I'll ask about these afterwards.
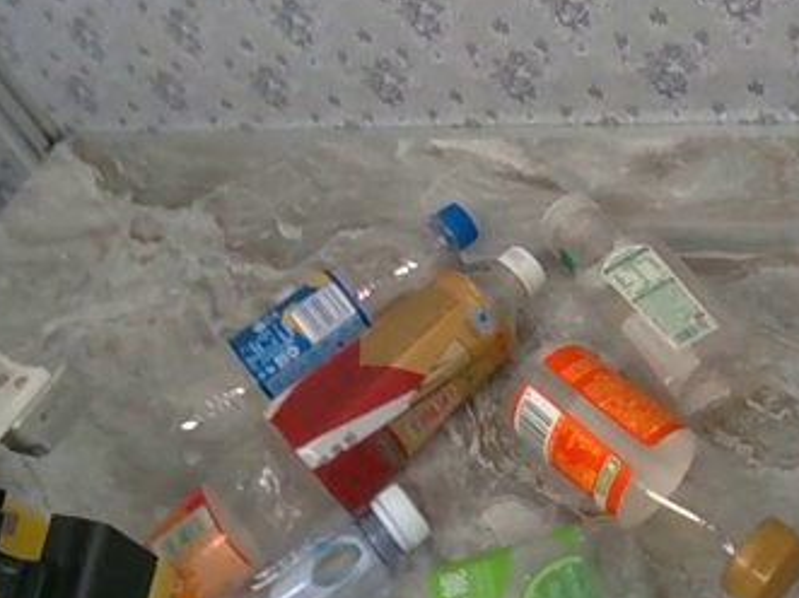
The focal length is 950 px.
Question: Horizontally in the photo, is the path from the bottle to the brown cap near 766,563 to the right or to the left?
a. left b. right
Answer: b

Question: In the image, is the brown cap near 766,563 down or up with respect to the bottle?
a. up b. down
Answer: b

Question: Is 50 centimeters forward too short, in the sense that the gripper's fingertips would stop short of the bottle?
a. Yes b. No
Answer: b

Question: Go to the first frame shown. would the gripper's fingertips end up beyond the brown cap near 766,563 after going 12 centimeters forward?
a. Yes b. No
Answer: b

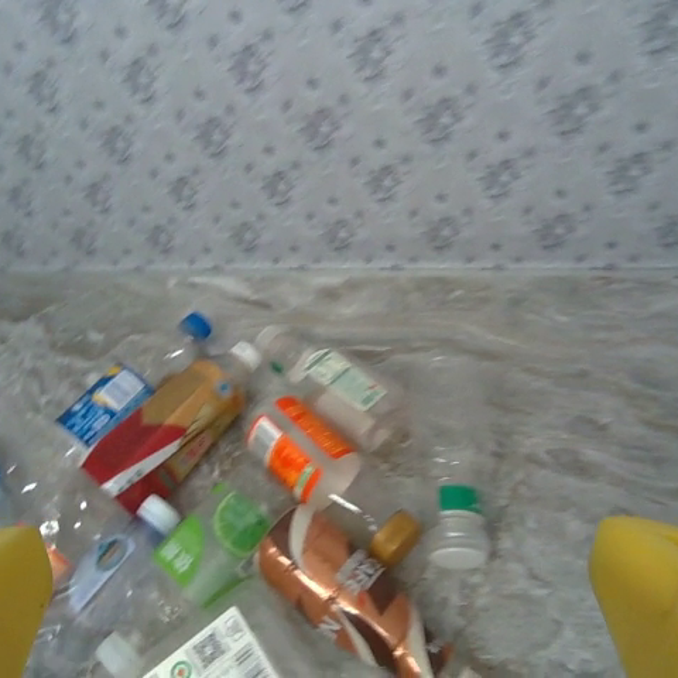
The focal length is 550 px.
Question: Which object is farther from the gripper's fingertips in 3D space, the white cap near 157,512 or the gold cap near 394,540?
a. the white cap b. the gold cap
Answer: a

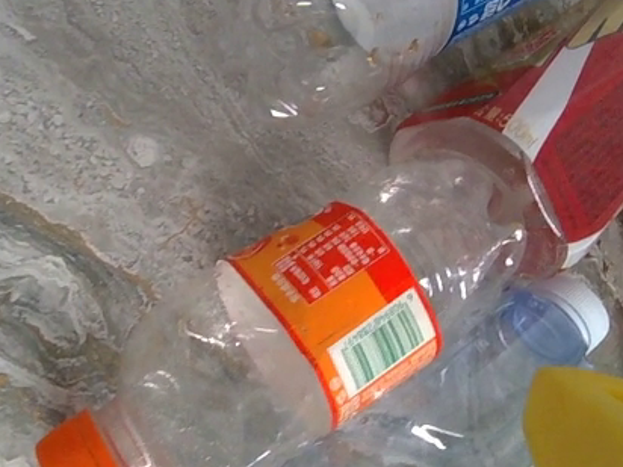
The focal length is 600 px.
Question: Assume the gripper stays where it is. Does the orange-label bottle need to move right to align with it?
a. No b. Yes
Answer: a

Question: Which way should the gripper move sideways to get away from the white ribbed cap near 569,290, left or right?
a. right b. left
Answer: b

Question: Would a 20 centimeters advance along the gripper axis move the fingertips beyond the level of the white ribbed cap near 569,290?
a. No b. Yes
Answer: b

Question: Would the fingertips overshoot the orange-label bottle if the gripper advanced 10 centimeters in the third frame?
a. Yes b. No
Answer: a

